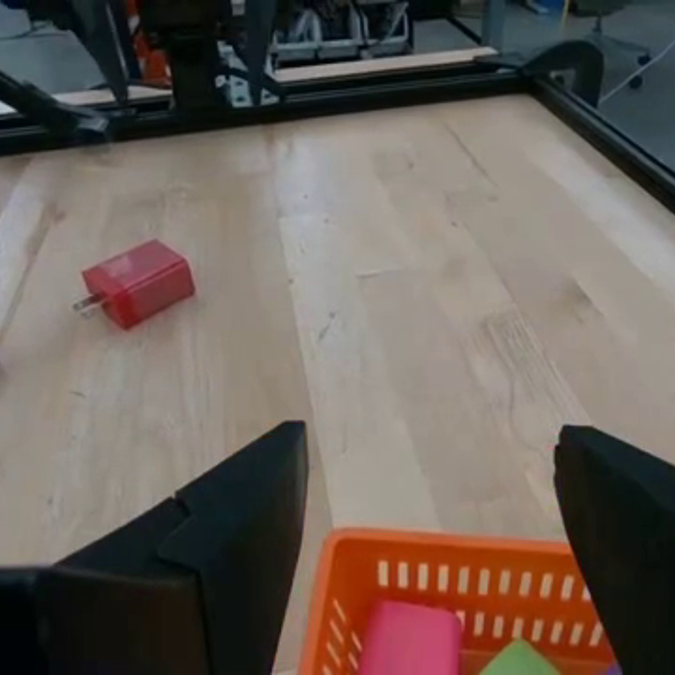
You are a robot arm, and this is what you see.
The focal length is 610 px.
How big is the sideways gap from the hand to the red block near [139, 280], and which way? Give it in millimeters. left: 158 millimeters
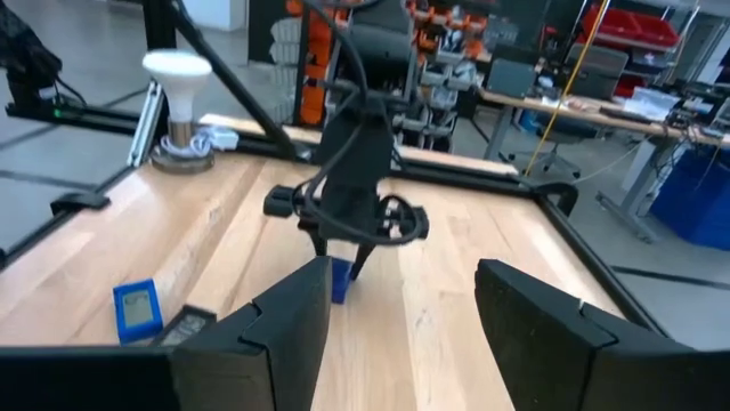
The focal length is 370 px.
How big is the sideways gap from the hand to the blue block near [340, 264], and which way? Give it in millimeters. left: 42 millimeters
